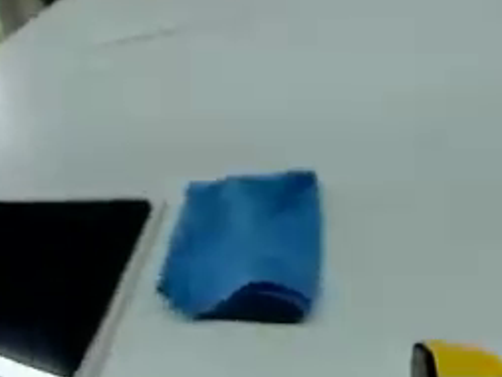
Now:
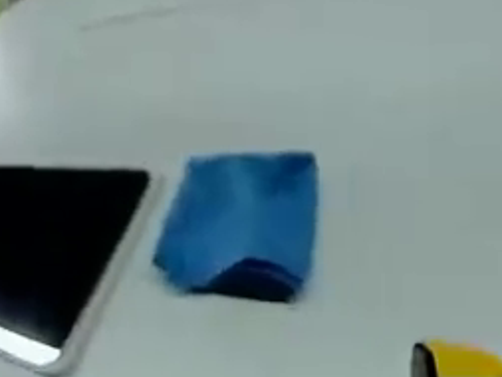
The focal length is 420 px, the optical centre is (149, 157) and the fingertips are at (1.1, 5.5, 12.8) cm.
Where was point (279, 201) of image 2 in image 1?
[284, 221]
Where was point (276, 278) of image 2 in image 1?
[285, 300]
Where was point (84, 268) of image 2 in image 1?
[91, 300]
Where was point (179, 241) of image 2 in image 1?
[183, 267]
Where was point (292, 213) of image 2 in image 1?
[297, 232]
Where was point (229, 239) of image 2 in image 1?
[234, 262]
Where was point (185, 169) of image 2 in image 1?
[186, 195]
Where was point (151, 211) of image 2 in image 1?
[154, 239]
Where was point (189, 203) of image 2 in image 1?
[192, 229]
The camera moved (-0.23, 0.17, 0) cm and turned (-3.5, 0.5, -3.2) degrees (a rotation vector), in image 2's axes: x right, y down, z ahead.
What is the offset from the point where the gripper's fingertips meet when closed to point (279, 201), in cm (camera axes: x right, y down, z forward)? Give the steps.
In image 1: (284, 221)
Lens distortion: small
Corrected for the turn = (284, 221) rotated by (3.5, -0.5, 3.2) degrees = (276, 202)
Shift in x = 276 - 279 = -3 px, too small to triangulate
Depth by eye: about 23.2 cm
Right of the camera: about 7.5 cm
Down from the camera: about 2.5 cm
From the fingertips = (right, down, depth) - fingertips = (7.5, 2.5, 23.2) - (1.1, 5.5, 12.8) = (6.4, -3.0, 10.4) cm
Would the fingertips close on that exact spot? no
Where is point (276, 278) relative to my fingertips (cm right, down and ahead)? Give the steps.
In image 1: (285, 300)
Lens distortion: too large to triangulate
Depth by eye: about 19.6 cm
Right of the camera: about 6.3 cm
Down from the camera: about 6.0 cm
From the fingertips = (right, down, depth) - fingertips = (6.3, 6.0, 19.6) - (1.1, 5.5, 12.8) = (5.2, 0.5, 6.8) cm
Would the fingertips close on that exact spot? no
